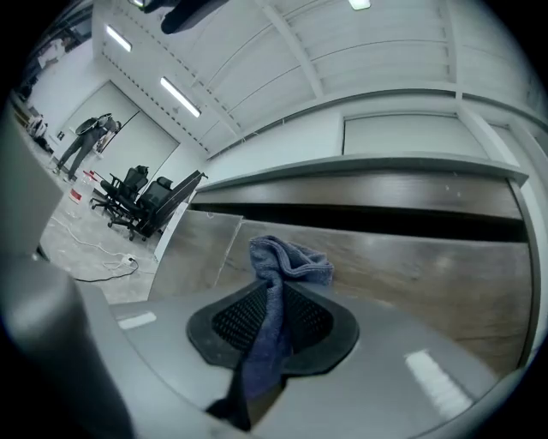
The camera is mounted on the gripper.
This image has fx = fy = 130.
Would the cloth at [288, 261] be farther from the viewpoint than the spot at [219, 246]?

Nope

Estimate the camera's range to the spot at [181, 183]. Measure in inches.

83.7 inches

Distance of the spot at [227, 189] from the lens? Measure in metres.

0.297 metres

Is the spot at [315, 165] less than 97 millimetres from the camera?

Nope

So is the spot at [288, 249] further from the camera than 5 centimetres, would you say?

Yep

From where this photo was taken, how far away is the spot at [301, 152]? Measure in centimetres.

118.4 centimetres

